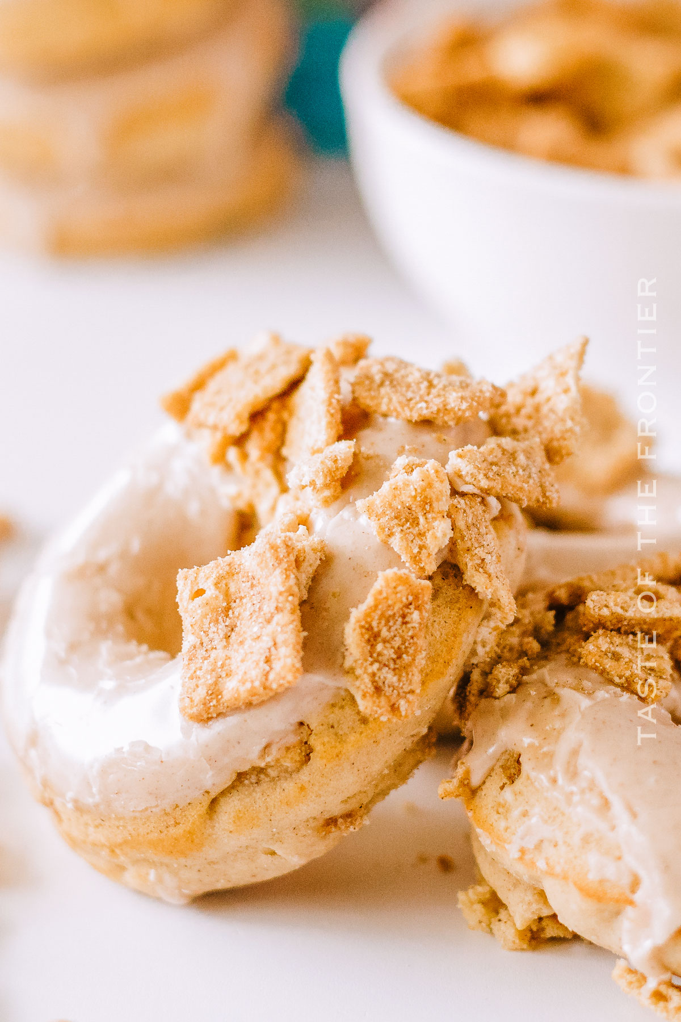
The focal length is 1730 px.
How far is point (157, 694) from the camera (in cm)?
21.5
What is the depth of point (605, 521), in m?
0.27
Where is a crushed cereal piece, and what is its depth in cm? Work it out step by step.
Location: (243, 623)
Edges: (198, 721), (286, 533)
Size in pixels = √((286 − 198)² + (721 − 533)²) = 208 px
Real size ≈ 2.5 cm
Depth = focal length × real size ÷ size in pixels = 1730 × 2.5 ÷ 208 = 20.8 cm
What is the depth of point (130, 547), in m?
0.24
